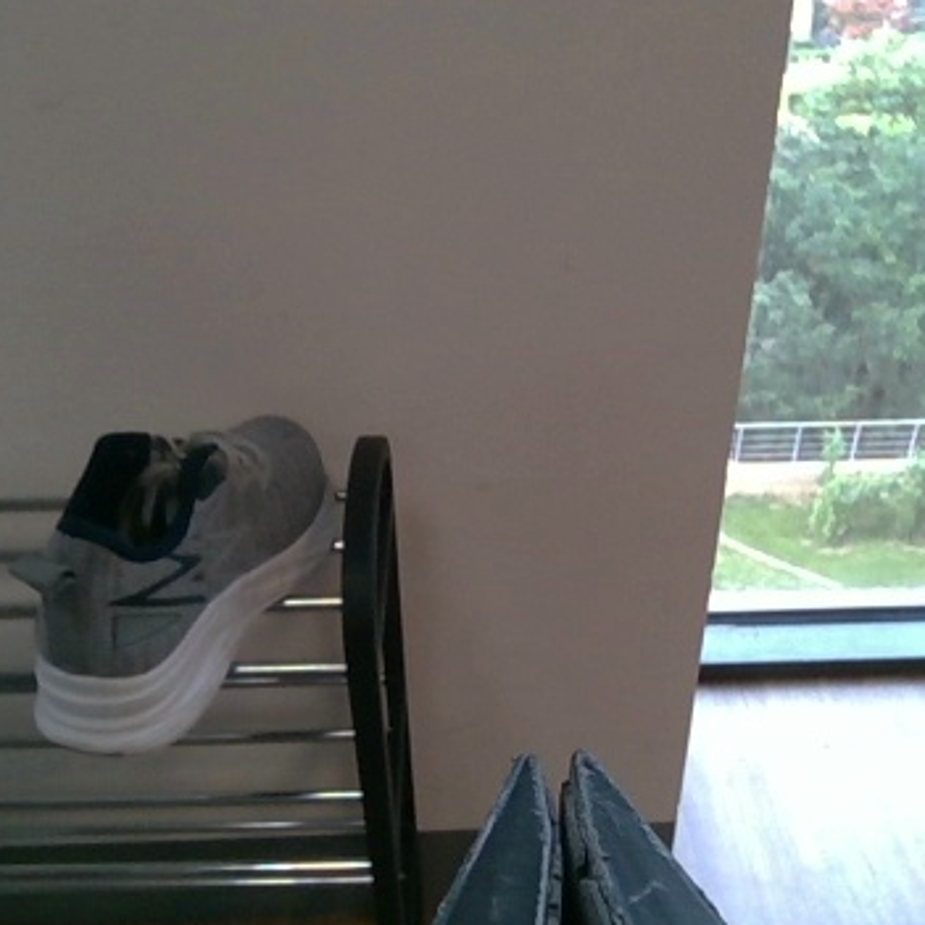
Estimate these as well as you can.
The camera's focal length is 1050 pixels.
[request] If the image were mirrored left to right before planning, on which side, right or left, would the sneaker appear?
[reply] right
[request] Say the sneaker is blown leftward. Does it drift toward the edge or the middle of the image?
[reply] the edge
